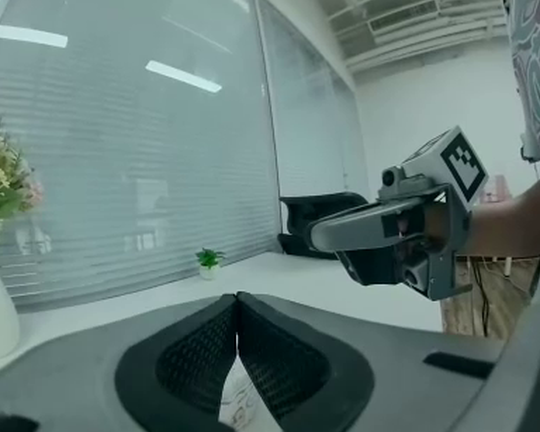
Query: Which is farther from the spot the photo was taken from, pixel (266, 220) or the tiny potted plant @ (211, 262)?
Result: Pixel (266, 220)
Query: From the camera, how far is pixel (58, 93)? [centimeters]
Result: 28.7cm
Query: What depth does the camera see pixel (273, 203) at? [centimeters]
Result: 97.1cm
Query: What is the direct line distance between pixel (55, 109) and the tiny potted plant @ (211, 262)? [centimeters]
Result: 56.3cm
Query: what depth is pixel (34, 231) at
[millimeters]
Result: 281mm
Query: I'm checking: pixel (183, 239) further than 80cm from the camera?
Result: No
